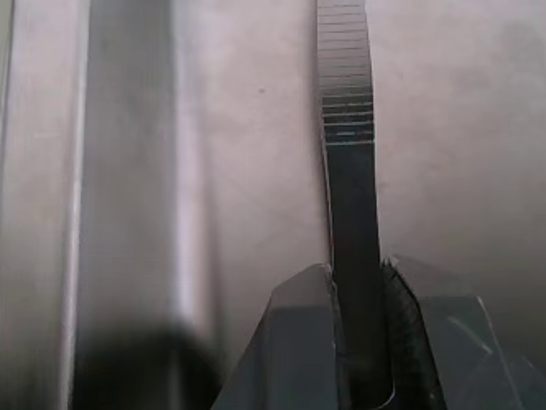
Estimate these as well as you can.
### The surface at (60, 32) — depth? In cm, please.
Close to 9.7 centimetres.

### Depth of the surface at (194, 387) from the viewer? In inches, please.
That's 3.7 inches.

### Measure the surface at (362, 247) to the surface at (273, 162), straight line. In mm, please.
About 28 millimetres, straight-line.

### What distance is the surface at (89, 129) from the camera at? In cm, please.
I'd say 9.1 centimetres.

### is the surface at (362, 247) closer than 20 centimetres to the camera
yes

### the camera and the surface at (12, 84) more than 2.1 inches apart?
yes

